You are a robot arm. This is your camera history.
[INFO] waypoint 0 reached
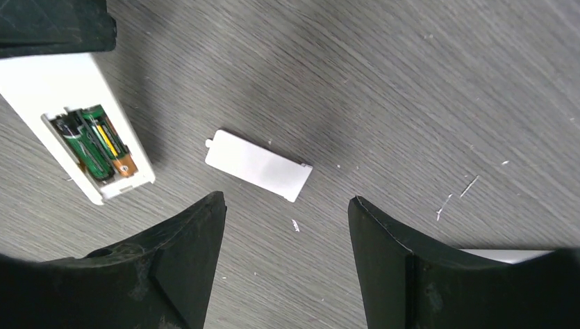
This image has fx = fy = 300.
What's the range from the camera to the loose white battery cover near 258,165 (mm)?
184 mm
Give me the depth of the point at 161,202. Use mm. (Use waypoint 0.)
198 mm
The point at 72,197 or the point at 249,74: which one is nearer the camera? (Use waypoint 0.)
The point at 249,74
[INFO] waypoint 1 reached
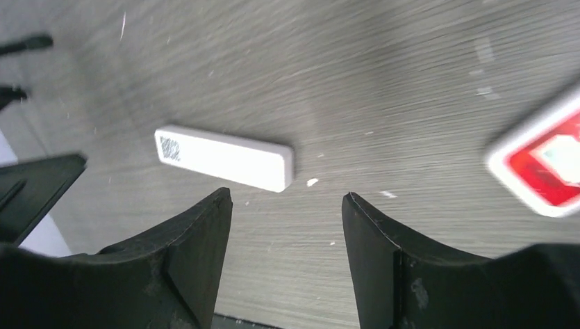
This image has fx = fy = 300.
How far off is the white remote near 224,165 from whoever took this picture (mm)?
275 mm
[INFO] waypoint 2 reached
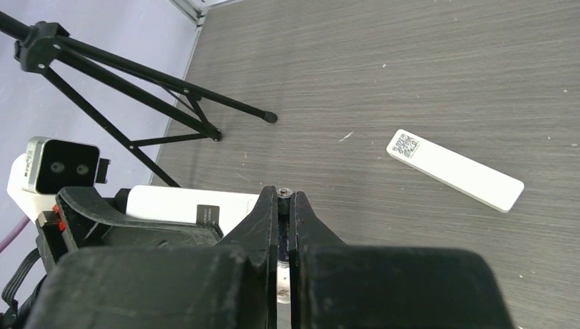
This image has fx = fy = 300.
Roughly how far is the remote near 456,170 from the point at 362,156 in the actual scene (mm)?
124 mm
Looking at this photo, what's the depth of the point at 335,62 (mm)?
502 mm
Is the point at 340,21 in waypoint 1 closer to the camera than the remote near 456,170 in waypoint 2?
Yes
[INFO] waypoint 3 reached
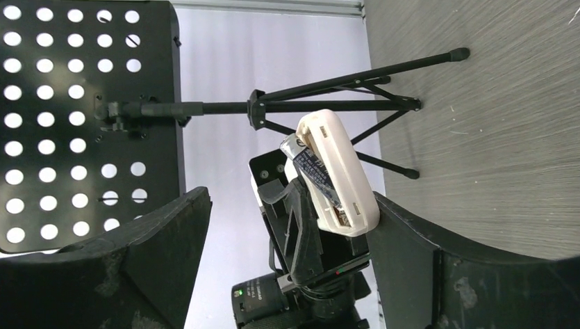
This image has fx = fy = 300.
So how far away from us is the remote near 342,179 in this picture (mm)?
115 mm
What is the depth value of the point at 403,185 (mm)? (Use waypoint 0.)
191 mm
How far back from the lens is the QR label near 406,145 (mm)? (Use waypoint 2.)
380 mm
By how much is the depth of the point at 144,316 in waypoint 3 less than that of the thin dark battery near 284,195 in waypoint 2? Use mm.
49 mm
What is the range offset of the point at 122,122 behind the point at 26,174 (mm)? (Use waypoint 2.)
443 mm
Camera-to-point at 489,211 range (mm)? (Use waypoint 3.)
405 mm
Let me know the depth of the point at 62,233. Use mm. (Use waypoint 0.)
209 mm
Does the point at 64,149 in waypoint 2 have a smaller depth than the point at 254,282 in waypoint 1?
Yes
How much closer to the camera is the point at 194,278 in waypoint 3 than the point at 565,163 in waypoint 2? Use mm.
178 mm
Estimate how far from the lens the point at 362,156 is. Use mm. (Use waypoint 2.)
428 mm
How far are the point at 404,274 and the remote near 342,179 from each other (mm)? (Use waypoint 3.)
39 mm
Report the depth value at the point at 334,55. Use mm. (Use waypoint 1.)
212 mm
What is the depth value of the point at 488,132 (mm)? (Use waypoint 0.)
177 mm
